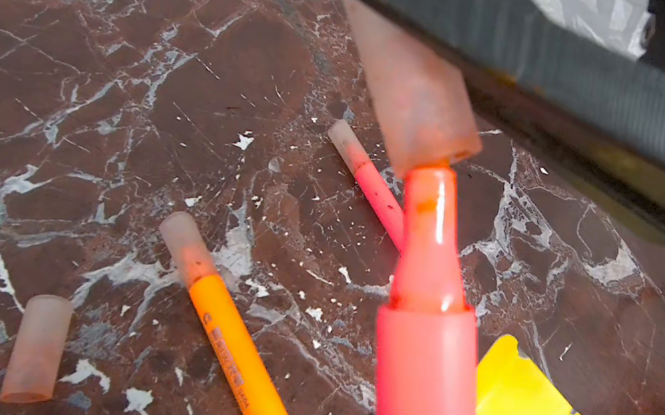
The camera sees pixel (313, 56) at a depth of 35 cm.
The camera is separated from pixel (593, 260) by 32 cm.
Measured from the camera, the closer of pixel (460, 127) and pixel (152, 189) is pixel (460, 127).
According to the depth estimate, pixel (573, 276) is 30 cm from the camera.
